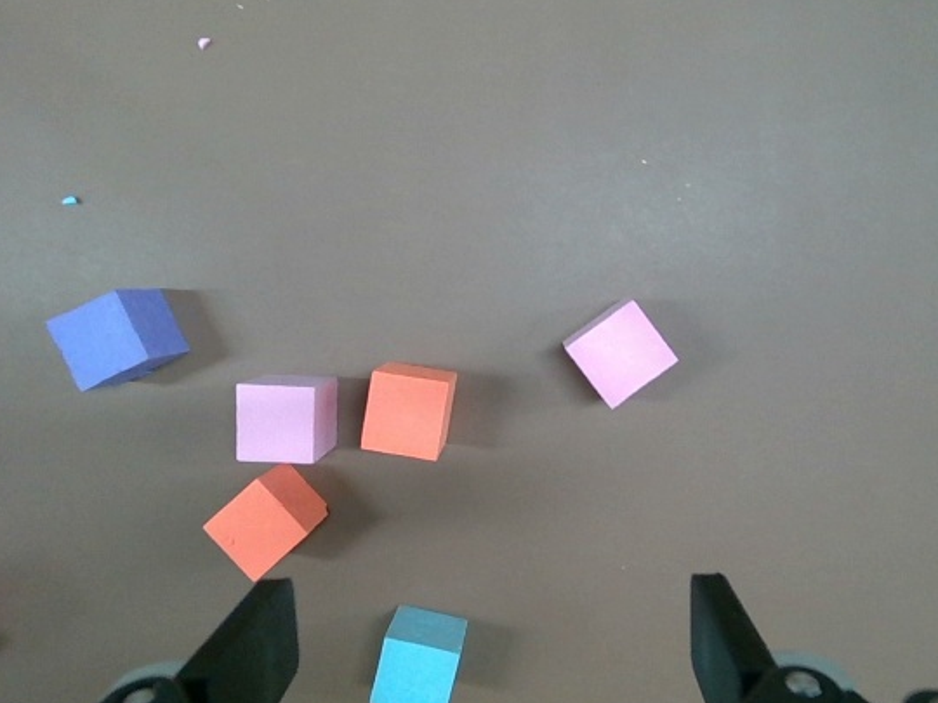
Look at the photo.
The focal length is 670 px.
### I'd like to know the width of the pink block @ (617, 349). In centimetres, please.
approx. 6.3 cm

### How far away from the viewer does the pink block @ (617, 349) sit? In centimetres, please.
approx. 50.7 cm

### How distant is the orange block @ (270, 518) from the pink block @ (617, 349)? In centimetres, please.
approx. 29.7 cm

### distance camera the orange block @ (270, 518)
In centimetres, please.
approx. 51.8 cm

